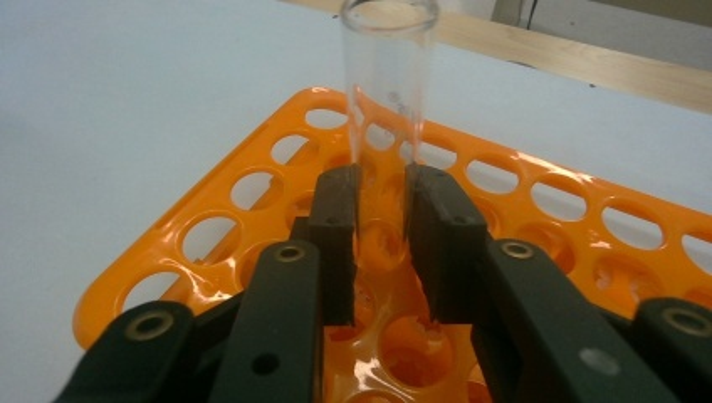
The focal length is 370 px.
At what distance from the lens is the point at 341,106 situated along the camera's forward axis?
0.494ft

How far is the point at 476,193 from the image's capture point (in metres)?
0.122

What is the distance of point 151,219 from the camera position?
0.175 metres

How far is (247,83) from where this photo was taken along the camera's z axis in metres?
0.246

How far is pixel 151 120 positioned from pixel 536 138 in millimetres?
230

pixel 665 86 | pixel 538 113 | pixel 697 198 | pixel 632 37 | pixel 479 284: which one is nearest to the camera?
pixel 479 284

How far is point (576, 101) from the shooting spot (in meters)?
0.235

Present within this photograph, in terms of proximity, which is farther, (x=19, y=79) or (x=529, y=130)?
(x=19, y=79)

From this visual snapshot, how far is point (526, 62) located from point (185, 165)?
0.892 ft

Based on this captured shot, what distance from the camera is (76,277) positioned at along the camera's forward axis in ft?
0.510

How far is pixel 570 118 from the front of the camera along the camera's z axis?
0.736 feet

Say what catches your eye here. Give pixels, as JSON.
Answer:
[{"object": "clear glass test tube", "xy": [388, 76]}]

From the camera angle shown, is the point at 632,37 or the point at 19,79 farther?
the point at 632,37

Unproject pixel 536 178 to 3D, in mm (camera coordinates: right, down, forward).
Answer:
(63, -8, 126)

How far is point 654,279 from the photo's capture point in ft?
0.339

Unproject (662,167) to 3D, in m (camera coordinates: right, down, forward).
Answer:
(0.168, -0.019, 0.198)

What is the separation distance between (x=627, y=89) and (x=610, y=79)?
0.050 feet

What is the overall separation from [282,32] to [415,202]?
25.2cm
